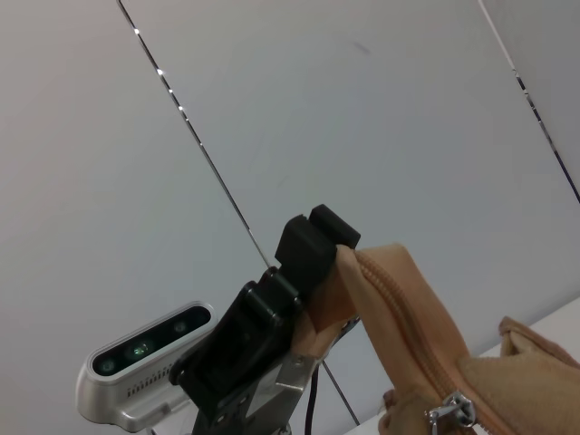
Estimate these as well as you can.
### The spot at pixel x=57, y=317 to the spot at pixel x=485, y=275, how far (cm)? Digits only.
55.4

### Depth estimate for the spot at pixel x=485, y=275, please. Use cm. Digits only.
74.1

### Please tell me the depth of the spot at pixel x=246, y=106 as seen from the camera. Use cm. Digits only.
70.2

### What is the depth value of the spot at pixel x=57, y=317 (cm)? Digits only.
68.6

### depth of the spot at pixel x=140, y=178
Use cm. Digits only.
69.1

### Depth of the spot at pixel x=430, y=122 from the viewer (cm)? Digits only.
72.7

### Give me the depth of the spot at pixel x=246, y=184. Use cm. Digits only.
70.5

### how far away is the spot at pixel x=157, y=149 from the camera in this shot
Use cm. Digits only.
69.2

